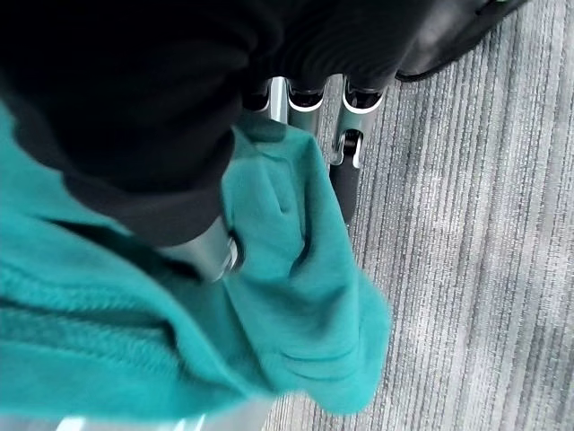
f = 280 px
**What distance separates point (32,220) from the camera?**
about 0.07 m

**Guess how far point (325,56) is from the lens.**
about 0.08 m

**closest to cam between point (492,294) and point (178,206)?**
point (178,206)

